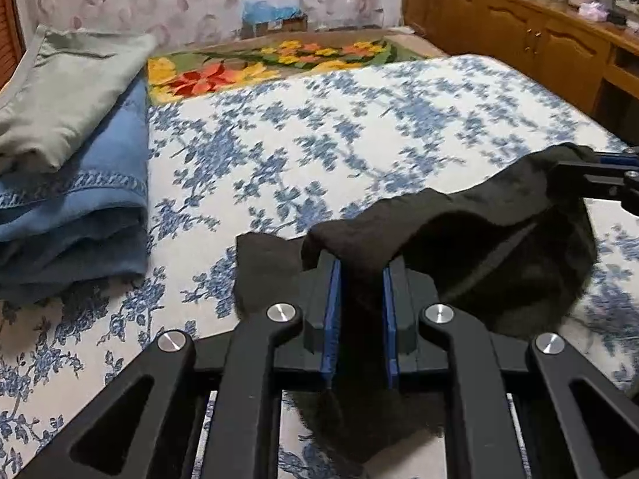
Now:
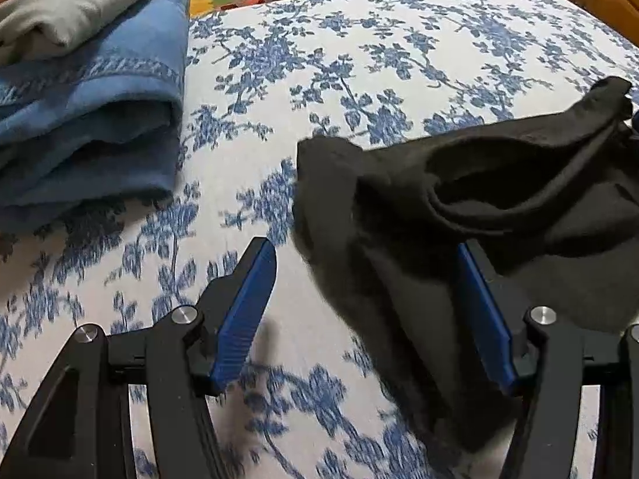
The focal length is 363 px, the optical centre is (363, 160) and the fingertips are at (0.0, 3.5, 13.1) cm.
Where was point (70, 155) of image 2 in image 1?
[64, 250]
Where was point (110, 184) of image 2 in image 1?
[95, 269]
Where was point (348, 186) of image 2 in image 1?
[273, 270]
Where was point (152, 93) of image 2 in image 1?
[123, 202]
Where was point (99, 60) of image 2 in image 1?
[81, 175]
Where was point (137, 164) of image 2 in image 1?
[115, 253]
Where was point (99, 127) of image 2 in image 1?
[85, 229]
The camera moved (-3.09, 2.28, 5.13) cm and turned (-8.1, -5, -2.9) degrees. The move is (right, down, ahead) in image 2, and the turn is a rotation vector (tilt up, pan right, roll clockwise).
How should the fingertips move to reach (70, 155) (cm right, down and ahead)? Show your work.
In image 1: (64, 250)
Lens distortion: too large to triangulate
Estimated depth ≈ 12.6 cm
Right of the camera ≈ -13.5 cm
Down from the camera ≈ -0.2 cm
From the fingertips = (right, down, depth) - fingertips = (-13.5, -0.2, 12.6) - (0.0, 3.5, 13.1) = (-13.5, -3.7, -0.5) cm
Between the fingers? no
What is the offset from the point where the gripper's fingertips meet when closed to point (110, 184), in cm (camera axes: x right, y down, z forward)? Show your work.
In image 1: (95, 269)
Lens distortion: too large to triangulate
Estimated depth ≈ 14.6 cm
Right of the camera ≈ -12.4 cm
Down from the camera ≈ 1.2 cm
From the fingertips = (right, down, depth) - fingertips = (-12.4, 1.2, 14.6) - (0.0, 3.5, 13.1) = (-12.4, -2.3, 1.5) cm
Between the fingers? no
